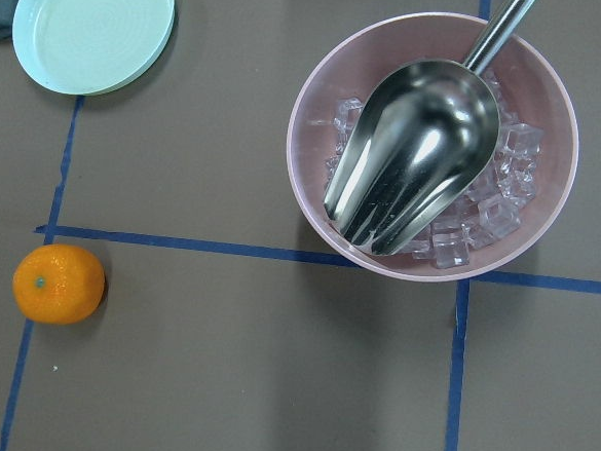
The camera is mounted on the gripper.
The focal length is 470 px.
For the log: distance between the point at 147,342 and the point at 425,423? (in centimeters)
About 25.6 cm.
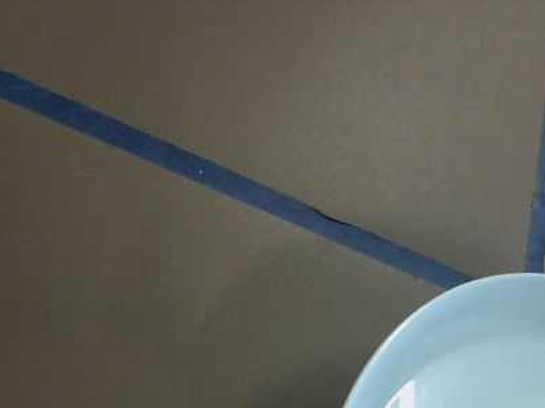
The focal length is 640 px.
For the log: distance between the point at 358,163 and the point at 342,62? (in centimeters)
About 4.5 cm.
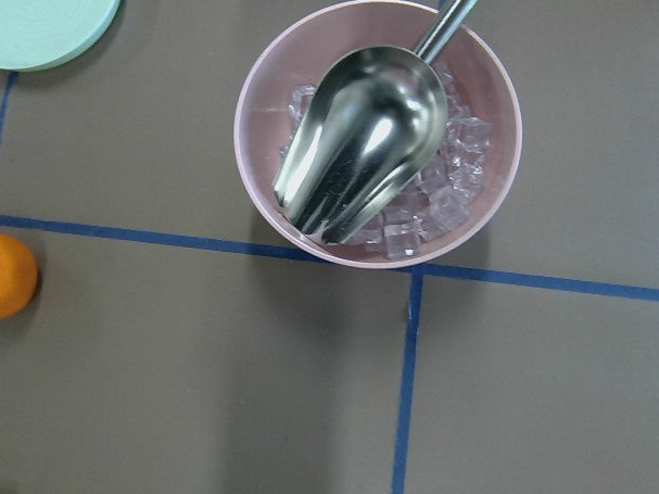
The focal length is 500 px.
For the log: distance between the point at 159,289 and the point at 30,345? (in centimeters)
About 12.0 cm.
